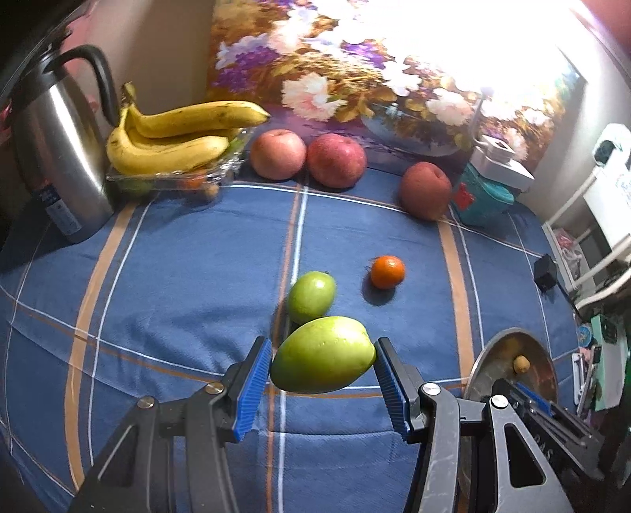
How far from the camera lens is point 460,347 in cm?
23.3

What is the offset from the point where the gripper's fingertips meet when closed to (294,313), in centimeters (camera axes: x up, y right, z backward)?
(0.6, -2.0, -6.6)

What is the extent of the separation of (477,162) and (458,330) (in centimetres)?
24.2

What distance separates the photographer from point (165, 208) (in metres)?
0.245

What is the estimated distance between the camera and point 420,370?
0.702ft

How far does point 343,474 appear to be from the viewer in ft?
0.520

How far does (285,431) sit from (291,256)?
167 mm

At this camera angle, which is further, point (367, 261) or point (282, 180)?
point (282, 180)

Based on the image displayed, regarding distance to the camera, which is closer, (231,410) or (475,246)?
(231,410)

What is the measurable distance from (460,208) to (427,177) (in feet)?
0.375

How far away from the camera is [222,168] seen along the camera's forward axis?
0.221 meters

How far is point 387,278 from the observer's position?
230 millimetres

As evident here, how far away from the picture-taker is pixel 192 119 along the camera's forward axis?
0.668ft

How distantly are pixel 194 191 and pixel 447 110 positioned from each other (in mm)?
364

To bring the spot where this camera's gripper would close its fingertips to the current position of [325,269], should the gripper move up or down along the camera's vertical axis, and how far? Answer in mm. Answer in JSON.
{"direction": "up", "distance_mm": 43}

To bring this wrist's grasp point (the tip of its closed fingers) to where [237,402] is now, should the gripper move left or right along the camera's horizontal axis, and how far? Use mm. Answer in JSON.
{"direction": "left", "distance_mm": 26}

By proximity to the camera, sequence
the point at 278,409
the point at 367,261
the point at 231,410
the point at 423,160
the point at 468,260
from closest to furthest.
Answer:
the point at 231,410
the point at 278,409
the point at 367,261
the point at 468,260
the point at 423,160

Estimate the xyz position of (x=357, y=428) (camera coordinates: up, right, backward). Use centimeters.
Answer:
(-13.2, 3.3, -18.1)

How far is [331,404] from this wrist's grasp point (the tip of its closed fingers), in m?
0.094

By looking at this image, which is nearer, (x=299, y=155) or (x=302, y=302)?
(x=302, y=302)

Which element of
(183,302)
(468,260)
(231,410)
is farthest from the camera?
(468,260)

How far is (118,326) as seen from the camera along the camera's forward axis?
0.577ft

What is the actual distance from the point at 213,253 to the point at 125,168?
0.527 ft

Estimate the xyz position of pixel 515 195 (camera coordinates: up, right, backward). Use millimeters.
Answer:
(168, 398, -350)

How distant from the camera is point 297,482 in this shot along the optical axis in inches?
5.87

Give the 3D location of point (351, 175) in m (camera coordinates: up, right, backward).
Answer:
(0.127, 0.040, -0.279)

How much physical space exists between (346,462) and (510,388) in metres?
0.153
